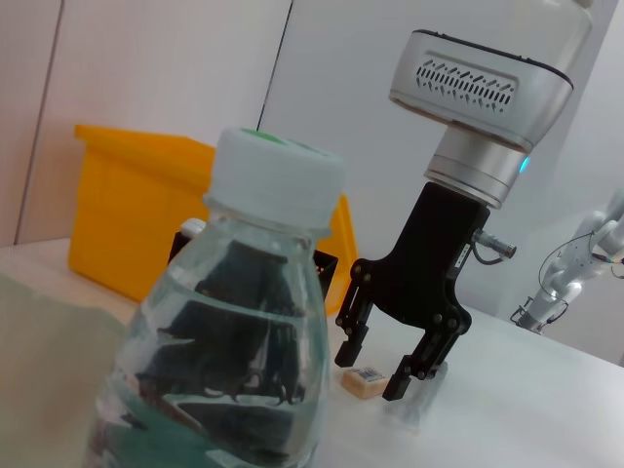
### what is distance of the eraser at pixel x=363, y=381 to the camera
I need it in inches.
17.2 in

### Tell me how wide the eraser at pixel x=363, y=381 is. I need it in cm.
3.3 cm

